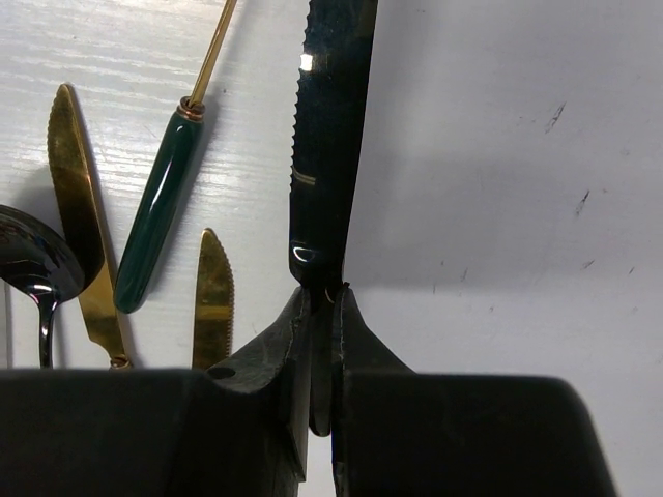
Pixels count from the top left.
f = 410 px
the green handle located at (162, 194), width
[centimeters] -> about 1.1 centimeters
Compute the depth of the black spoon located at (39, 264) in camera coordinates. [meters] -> about 0.141 meters
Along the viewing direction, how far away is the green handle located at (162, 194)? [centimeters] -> about 13.4 centimeters
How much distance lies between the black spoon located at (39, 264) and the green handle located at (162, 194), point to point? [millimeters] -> about 53 millimeters
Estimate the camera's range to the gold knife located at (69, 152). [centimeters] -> about 13.6 centimeters
